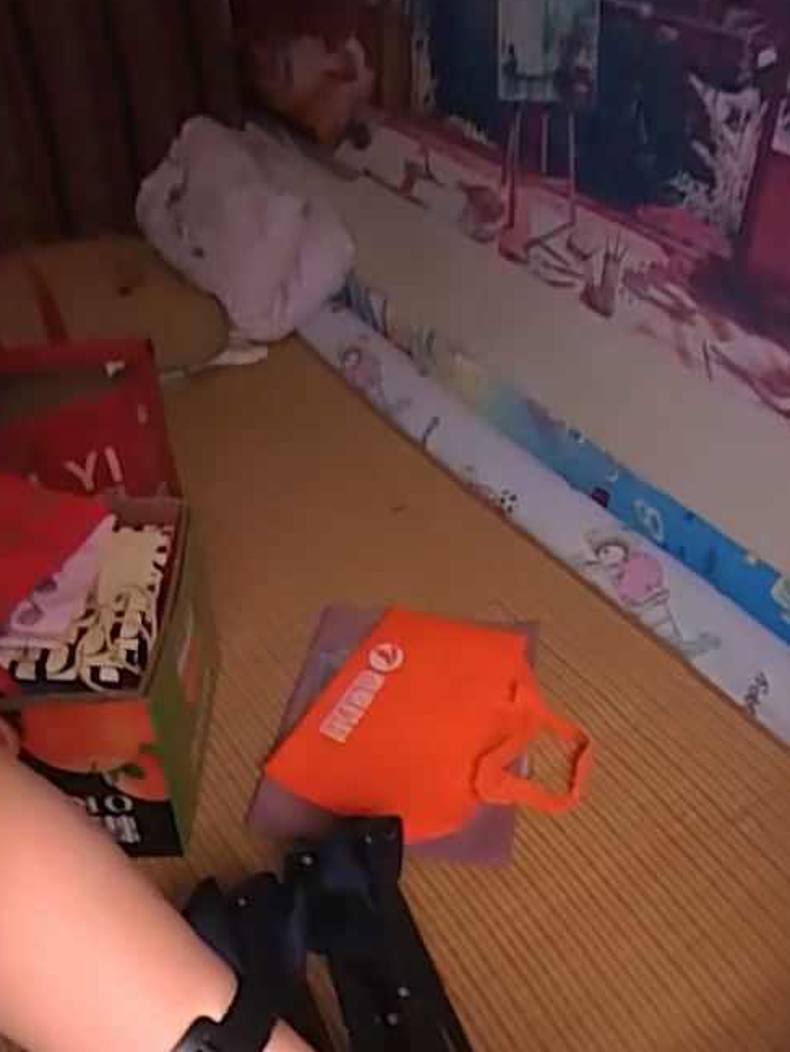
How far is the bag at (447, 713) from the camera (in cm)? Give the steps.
Opposite edges: (268, 756), (592, 754)
Actual span ≈ 37.2 cm
Span in the image = √((592 − 268)² + (756 − 754)²) = 324 px
Focal length ≈ 970 px
Distance = focal length × actual span / span in the image = 970 × 37.2 / 324 = 111.4 cm
